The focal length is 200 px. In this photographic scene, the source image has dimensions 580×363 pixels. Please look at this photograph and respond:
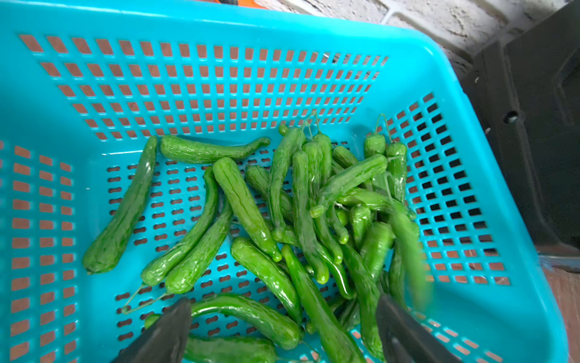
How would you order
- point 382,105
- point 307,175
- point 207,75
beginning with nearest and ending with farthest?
point 207,75 < point 307,175 < point 382,105

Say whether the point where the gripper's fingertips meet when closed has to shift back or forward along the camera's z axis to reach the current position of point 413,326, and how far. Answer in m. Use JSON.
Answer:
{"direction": "back", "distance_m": 0.024}

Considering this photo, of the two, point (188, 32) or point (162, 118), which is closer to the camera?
point (188, 32)

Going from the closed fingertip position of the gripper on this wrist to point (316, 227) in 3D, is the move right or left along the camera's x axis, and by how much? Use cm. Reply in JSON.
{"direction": "right", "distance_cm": 2.6}

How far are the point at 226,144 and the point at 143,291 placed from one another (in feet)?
0.451

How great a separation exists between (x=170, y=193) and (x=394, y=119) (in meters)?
0.235

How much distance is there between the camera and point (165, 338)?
0.073m

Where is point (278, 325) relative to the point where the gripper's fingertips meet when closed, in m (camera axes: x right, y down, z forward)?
(-0.007, 0.054, 0.065)

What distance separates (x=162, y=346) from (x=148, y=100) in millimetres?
148

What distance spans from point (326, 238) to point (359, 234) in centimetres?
3.3

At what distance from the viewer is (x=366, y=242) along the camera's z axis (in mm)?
184

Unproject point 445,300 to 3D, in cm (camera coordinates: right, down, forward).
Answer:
(14.7, 10.1, 18.8)

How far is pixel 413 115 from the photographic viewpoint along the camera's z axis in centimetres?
20.1

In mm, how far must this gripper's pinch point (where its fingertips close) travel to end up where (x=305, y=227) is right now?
74

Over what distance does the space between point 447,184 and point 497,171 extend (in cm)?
3.3

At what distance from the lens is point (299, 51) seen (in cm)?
15.1

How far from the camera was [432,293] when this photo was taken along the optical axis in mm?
196

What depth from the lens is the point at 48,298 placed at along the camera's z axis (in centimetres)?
12.4

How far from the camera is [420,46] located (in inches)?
6.90

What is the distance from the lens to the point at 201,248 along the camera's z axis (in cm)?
16.0

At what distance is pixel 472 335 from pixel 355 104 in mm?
212

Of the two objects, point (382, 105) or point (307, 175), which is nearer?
point (307, 175)

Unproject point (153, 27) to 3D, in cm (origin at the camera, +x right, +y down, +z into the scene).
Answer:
(-7.4, -8.1, 11.2)

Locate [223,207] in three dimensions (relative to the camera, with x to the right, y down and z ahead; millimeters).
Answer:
(-56, 19, 179)

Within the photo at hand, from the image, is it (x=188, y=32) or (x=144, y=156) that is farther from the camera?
(x=144, y=156)

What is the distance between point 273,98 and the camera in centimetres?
18.0

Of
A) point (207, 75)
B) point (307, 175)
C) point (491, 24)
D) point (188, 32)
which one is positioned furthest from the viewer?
point (491, 24)
